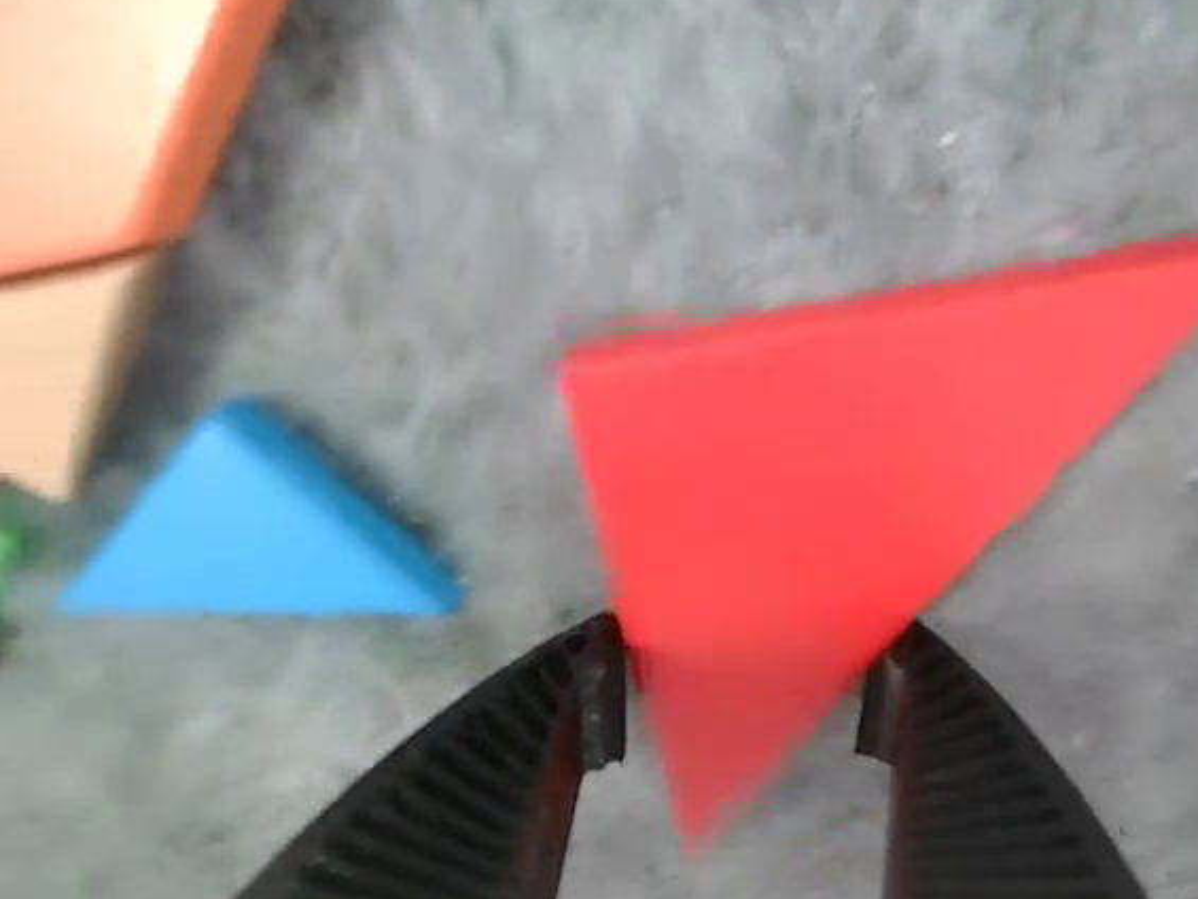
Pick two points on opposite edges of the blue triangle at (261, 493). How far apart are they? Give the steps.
True span ≈ 2.5 cm
Edge pixels: (261, 403), (261, 613)
Span in the image = 613 − 403 = 210 px
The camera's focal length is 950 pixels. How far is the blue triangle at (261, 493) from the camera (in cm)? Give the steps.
Distance = focal length × true span / span in the image = 950 × 2.5 / 210 = 11.3 cm
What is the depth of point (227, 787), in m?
0.140
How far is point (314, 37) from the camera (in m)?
0.093
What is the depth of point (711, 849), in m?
0.140
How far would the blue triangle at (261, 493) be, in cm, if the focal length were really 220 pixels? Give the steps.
Distance = focal length × true span / span in the image = 220 × 2.5 / 210 = 2.6 cm
